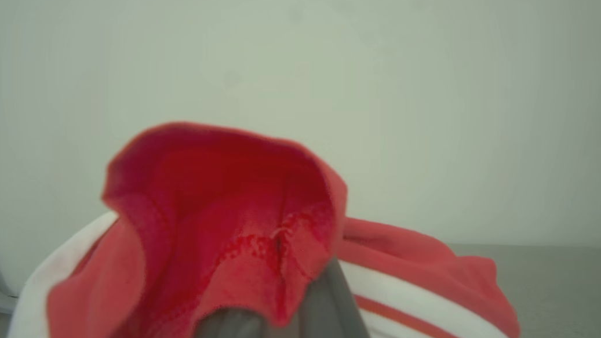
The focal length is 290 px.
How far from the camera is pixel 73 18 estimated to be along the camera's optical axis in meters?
0.494

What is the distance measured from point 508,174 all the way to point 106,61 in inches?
33.30

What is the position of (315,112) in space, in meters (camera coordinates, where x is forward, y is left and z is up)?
(0.553, -0.030, 0.112)

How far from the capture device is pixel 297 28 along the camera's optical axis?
1.628ft

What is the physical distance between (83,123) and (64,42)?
163 mm

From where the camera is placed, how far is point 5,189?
24.71 inches

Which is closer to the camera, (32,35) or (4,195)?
(32,35)

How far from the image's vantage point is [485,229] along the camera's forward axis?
63.5 centimetres

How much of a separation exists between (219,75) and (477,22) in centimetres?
47.7

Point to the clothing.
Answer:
[225,210]

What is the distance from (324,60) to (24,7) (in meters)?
0.587

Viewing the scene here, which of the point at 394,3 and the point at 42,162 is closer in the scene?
the point at 394,3

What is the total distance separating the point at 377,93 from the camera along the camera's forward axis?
0.535m

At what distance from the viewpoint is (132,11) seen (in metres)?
0.489

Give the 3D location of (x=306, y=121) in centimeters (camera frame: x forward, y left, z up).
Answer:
(56.1, -1.2, 9.5)

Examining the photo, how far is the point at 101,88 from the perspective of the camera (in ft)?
1.784

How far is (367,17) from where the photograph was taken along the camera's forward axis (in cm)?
48.4

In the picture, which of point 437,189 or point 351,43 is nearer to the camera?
point 351,43
